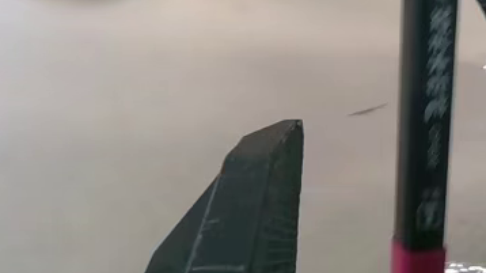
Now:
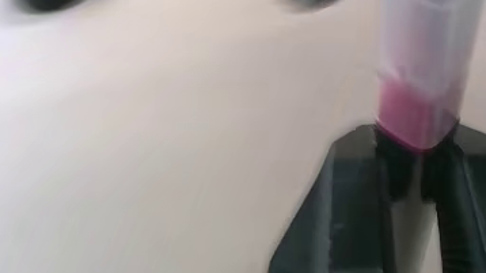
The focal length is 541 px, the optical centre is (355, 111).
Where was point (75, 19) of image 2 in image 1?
[60, 6]
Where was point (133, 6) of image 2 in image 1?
[122, 15]
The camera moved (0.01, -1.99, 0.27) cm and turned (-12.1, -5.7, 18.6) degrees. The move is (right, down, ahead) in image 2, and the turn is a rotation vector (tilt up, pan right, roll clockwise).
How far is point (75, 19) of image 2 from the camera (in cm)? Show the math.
In image 1: (60, 6)
Lens distortion: small
Corrected for the turn = (60, 6) rotated by (12.1, 5.7, -18.6) degrees = (79, -15)
Disparity in y = -15 − 19 = -34 px
Pixels from centre = -15 − 111 = -126 px
Depth = (focal length × move down − pixels from centre × move ahead) ÷ disparity = (541 × (-1.99) − (-126) × 0.27) ÷ (-34) = (-1076.59 − (-34.02)) ÷ (-34) = -1042.57 ÷ (-34) = 30.7 cm
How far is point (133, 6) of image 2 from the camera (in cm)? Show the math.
In image 1: (122, 15)
Lens distortion: small
Corrected for the turn = (122, 15) rotated by (12.1, 5.7, -18.6) degrees = (137, -27)
Disparity in y = -27 − 6 = -33 px
Pixels from centre = -27 − 111 = -138 px
Depth = (focal length × move down − pixels from centre × move ahead) ÷ disparity = (541 × (-1.99) − (-138) × 0.27) ÷ (-33) = (-1076.59 − (-37.26)) ÷ (-33) = -1039.33 ÷ (-33) = 31.5 cm
